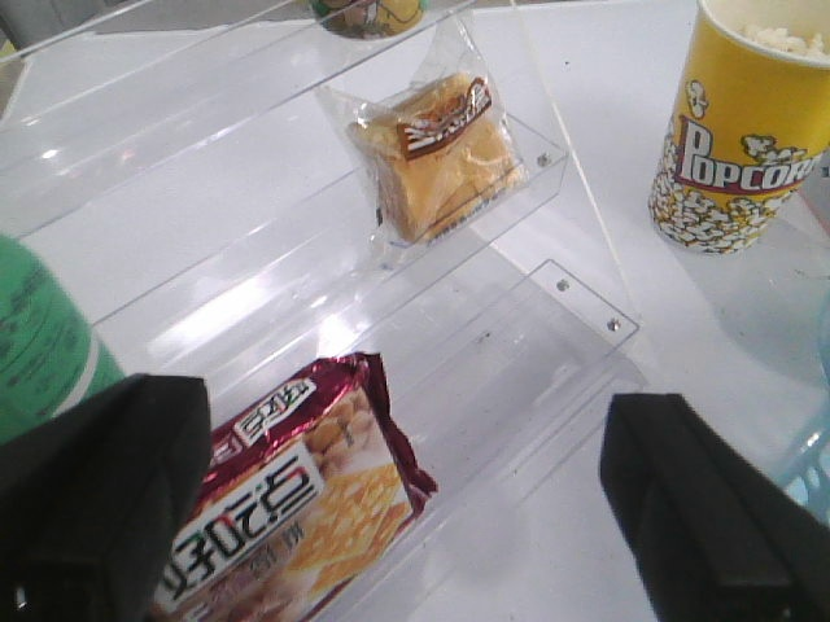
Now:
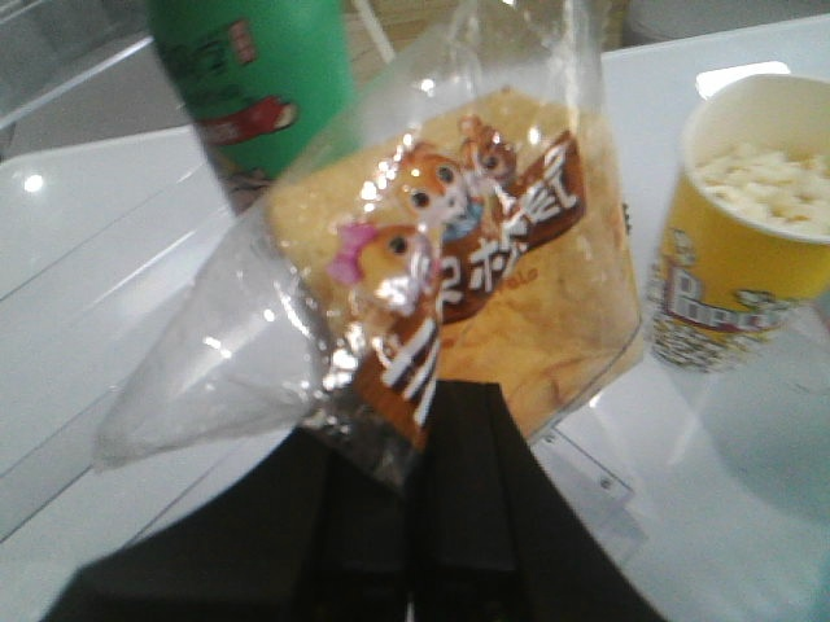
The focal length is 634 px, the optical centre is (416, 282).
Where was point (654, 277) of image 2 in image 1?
[669, 147]
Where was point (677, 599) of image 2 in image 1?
hidden
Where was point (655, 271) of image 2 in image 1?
[670, 139]
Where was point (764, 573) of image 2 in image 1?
[756, 416]
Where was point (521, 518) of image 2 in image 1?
on the gripper
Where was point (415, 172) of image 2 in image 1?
out of view
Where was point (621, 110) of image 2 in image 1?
[644, 46]
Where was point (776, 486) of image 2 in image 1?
[771, 348]
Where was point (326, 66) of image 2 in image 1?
out of view
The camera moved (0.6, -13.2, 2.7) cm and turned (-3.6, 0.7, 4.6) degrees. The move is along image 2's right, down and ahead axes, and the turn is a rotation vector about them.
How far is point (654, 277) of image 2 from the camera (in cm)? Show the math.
Match in image 1: (669, 147)
Lens distortion: small
Without the rotation = (669, 147) rotated by (3.6, -0.7, -4.6) degrees = (651, 86)
Disparity in y = 86 - 277 = -191 px
Pixels from centre = 86 - 282 = -196 px
Depth = (focal length * move down - pixels from centre * move ahead) / disparity = (634 * (-13.2) - (-196) * 2.7) / (-191) = (-8368.8 - (-529.2)) / (-191) = -7839.6 / (-191) = 41.0 cm
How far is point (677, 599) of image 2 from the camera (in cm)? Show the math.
Match in image 1: hidden, so can't triangulate
Depth by eye ~ 37.8 cm
